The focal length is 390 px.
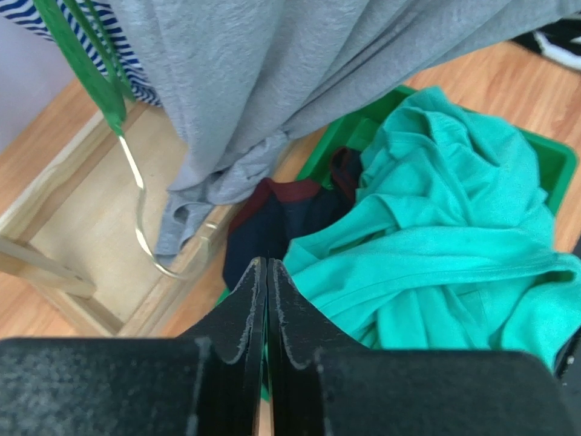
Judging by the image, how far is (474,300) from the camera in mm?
322

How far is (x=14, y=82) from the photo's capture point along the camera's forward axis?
528 millimetres

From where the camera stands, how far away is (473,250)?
1.045ft

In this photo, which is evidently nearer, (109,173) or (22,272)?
(22,272)

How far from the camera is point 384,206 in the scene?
338 mm

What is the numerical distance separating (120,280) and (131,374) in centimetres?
47.7

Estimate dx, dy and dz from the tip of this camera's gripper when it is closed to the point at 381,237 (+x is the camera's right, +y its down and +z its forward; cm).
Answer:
(8.1, -0.5, 16.7)

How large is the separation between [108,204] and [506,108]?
529 mm

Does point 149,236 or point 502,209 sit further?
point 149,236

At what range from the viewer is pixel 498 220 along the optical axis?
342 millimetres

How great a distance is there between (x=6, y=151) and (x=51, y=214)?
0.15 meters

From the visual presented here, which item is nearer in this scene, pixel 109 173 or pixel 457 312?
pixel 457 312

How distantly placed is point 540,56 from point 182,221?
0.51 m

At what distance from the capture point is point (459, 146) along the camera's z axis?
35.8cm

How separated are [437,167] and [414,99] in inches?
4.23

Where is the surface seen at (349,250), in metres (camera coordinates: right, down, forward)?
(0.045, 0.025, 0.309)

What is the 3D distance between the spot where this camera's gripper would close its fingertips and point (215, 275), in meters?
0.32

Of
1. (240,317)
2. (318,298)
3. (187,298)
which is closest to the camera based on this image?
(240,317)

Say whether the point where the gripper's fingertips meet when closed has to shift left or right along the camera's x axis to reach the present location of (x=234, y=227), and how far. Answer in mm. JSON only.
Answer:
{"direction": "left", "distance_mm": 50}

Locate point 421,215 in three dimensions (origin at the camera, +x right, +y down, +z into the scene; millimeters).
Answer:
(107, -2, 329)

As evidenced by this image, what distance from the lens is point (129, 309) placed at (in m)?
0.45

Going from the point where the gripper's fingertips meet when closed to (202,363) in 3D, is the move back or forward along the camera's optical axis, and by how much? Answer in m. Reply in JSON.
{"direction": "back", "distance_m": 0.116}

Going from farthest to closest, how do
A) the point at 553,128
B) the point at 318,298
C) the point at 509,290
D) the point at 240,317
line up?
the point at 553,128
the point at 509,290
the point at 318,298
the point at 240,317

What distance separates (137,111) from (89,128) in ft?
0.25

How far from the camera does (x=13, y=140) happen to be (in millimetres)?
564

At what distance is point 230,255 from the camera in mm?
393

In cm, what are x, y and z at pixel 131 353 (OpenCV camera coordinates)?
(-1.3, 1.1, 3.2)
